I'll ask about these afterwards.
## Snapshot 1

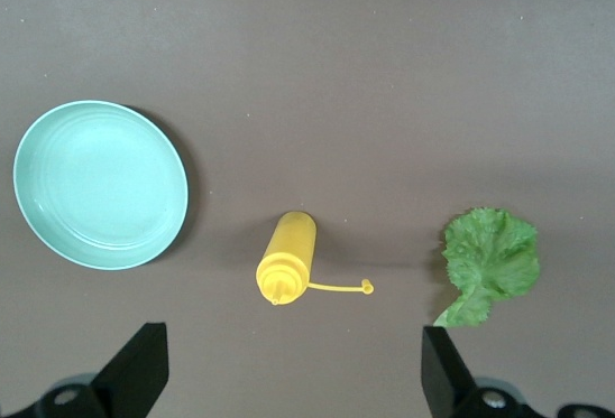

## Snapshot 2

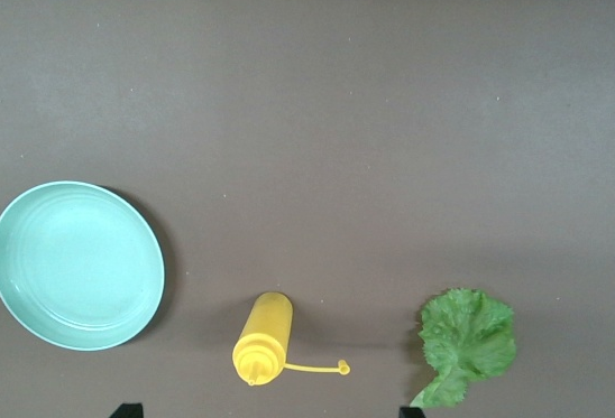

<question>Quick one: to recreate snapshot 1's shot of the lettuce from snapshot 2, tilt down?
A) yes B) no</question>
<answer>A</answer>
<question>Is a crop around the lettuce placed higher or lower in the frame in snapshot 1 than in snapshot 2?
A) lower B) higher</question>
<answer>B</answer>
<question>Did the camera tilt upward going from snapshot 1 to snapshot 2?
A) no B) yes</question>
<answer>B</answer>
